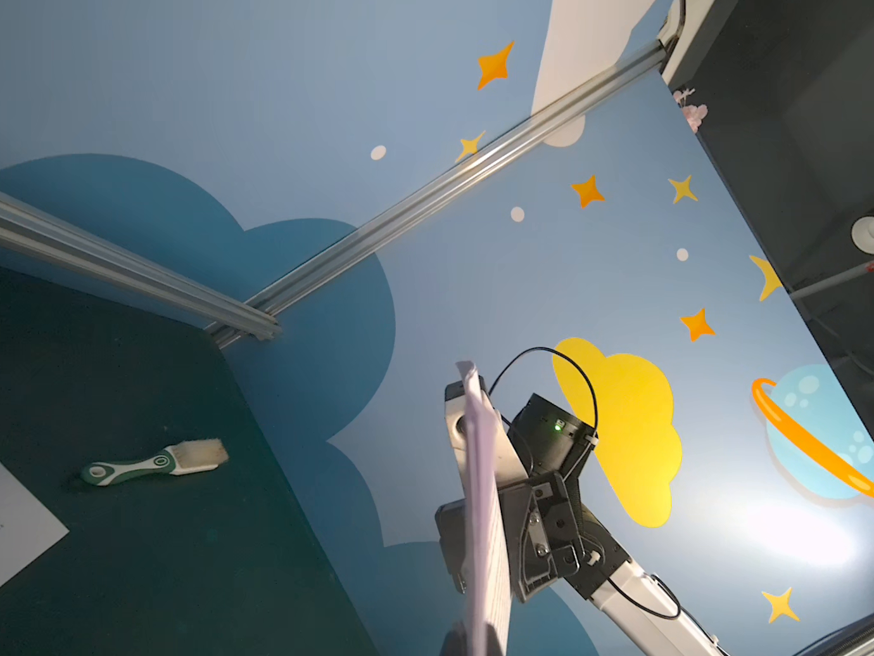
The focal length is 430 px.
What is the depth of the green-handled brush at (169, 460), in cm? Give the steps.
Actual span ≈ 16.5 cm
Edges: (80, 476), (225, 450)
Span in pixels = √((225 − 80)² + (476 − 450)²) = 147 px
Distance from the camera = focal length × actual span ÷ span in pixels = 430 × 16.5 ÷ 147 = 48.3 cm
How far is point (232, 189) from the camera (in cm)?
51.4
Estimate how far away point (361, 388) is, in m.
0.77
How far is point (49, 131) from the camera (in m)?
0.35
